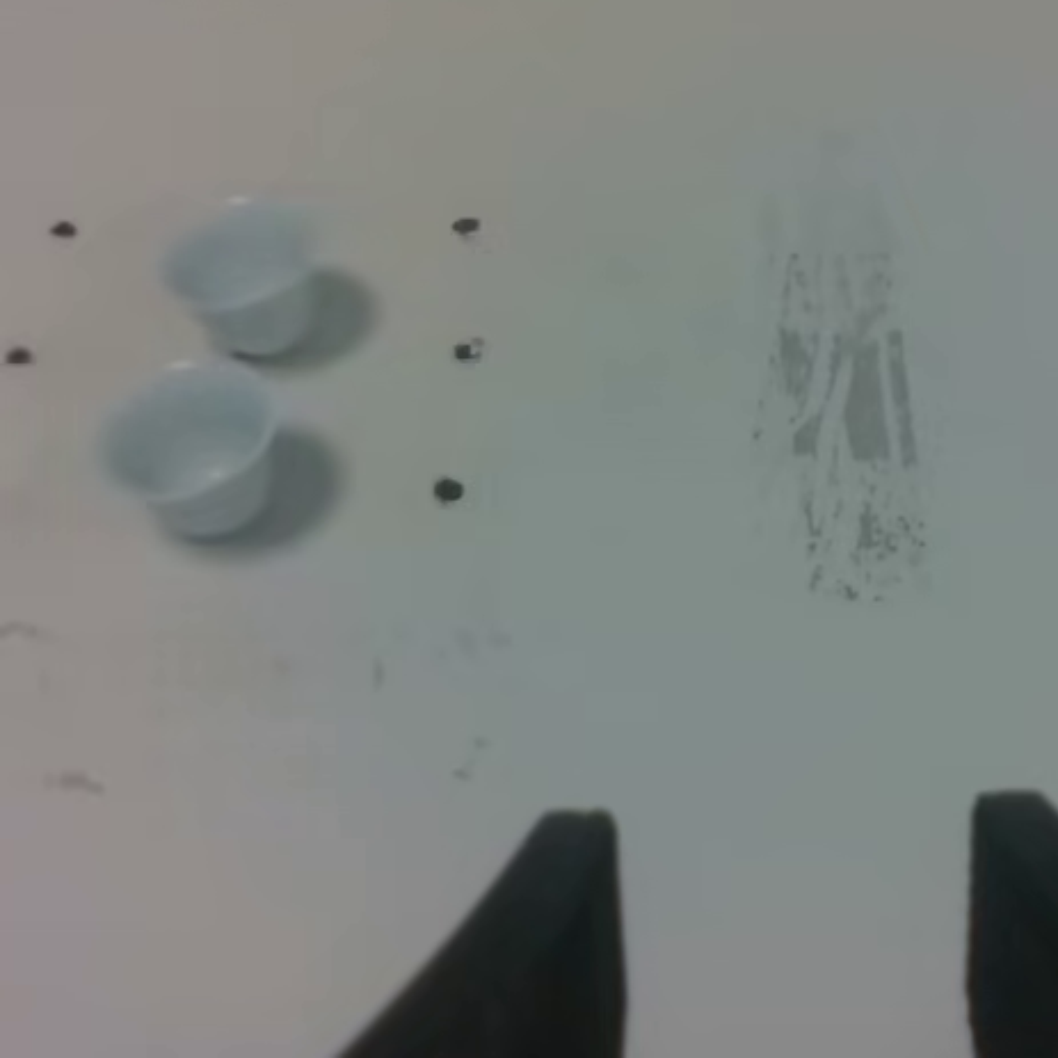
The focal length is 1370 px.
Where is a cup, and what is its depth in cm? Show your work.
Location: (190, 439)
Opposite edges: (146, 387), (264, 505)
Span in the image = √((264 − 146)² + (505 − 387)²) = 167 px
Real span ≈ 5.3 cm
Depth = focal length × real span / span in the image = 1370 × 5.3 / 167 = 43.5 cm
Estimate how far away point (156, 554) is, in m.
0.46
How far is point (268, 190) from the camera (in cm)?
58.3
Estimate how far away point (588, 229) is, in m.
0.56
